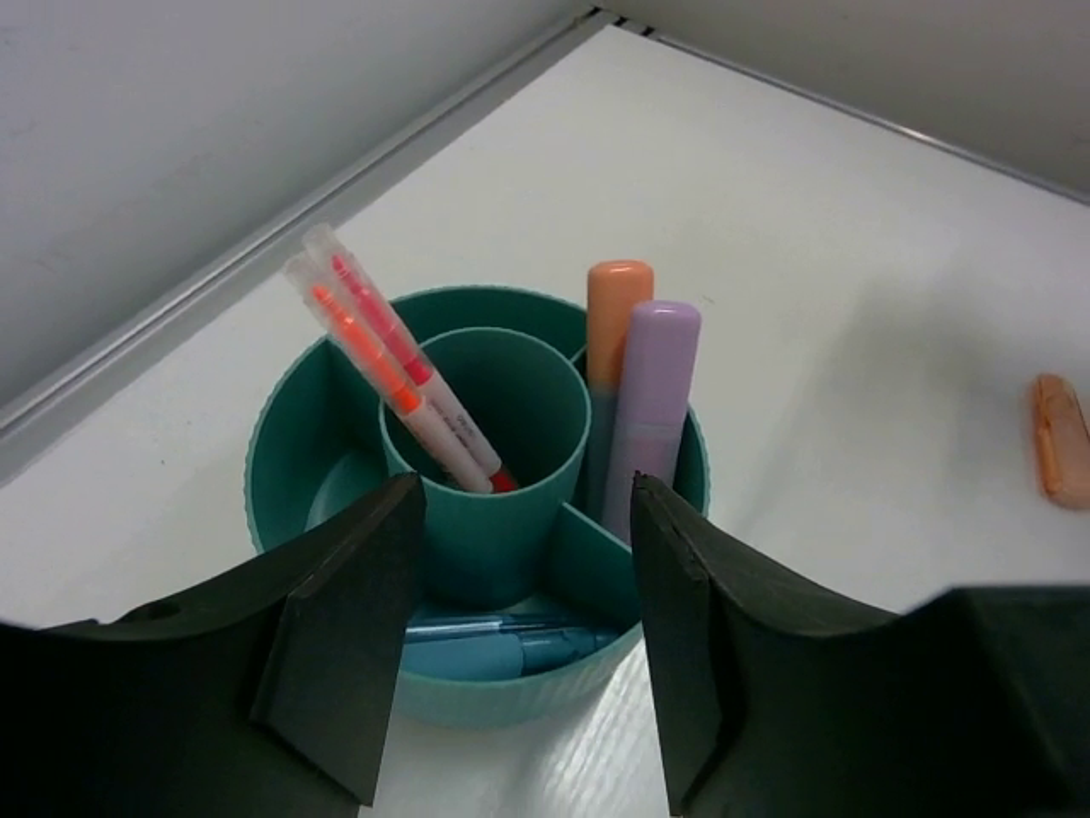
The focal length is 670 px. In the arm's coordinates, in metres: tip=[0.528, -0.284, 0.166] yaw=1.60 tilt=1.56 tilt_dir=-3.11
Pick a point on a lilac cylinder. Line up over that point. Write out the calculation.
Lilac cylinder: at (658, 367)
Going straight down, the gripper lands at: (519, 653)
Offset right in the picture ≈ 0.043 m
Offset up in the picture ≈ 0.070 m
Picture right, in the arm's axes = (cos(yaw), sin(yaw)) = (cos(1.60), sin(1.60)) = (-0.029, 1.000)
Picture up, in the arm's axes = (-sin(yaw), cos(yaw)) = (-1.000, -0.029)
Move = offset right * picture right + offset up * picture up = 0.043 * (-0.029, 1.000) + 0.070 * (-1.000, -0.029) = (-0.071, 0.041) m
New position = tip + move = (0.528, -0.284) + (-0.071, 0.041) = (0.457, -0.243) m
Length of the move = sqrt((-0.071)^2 + 0.041^2) = 0.082 m
Lined up before the move (within 0.02 m)? 0.082 >= 0.02, so no
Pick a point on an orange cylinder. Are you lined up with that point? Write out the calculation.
Orange cylinder: at (617, 316)
Going straight down, the gripper lands at: (519, 653)
Offset right in the picture ≈ 0.031 m
Offset up in the picture ≈ 0.089 m
Picture right, in the arm's axes = (cos(yaw), sin(yaw)) = (cos(1.60), sin(1.60)) = (-0.029, 1.000)
Picture up, in the arm's axes = (-sin(yaw), cos(yaw)) = (-1.000, -0.029)
Move = offset right * picture right + offset up * picture up = 0.031 * (-0.029, 1.000) + 0.089 * (-1.000, -0.029) = (-0.090, 0.028) m
New position = tip + move = (0.528, -0.284) + (-0.090, 0.028) = (0.438, -0.256) m
Length of the move = sqrt((-0.090)^2 + 0.028^2) = 0.094 m
Lined up (within 0.02 m)? 0.094 >= 0.02, so no
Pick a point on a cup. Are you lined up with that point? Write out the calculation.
Cup: at (281, 447)
Going straight down, the gripper lands at: (519, 653)
Offset right in the picture ≈ -0.084 m
Offset up in the picture ≈ 0.057 m
Picture right, in the arm's axes = (cos(yaw), sin(yaw)) = (cos(1.60), sin(1.60)) = (-0.029, 1.000)
Picture up, in the arm's axes = (-sin(yaw), cos(yaw)) = (-1.000, -0.029)
Move = offset right * picture right + offset up * picture up = -0.084 * (-0.029, 1.000) + 0.057 * (-1.000, -0.029) = (-0.055, -0.086) m
New position = tip + move = (0.528, -0.284) + (-0.055, -0.086) = (0.473, -0.370) m
Length of the move = sqrt((-0.055)^2 + (-0.086)^2) = 0.102 m
Lined up (within 0.02 m)? 0.102 >= 0.02, so no
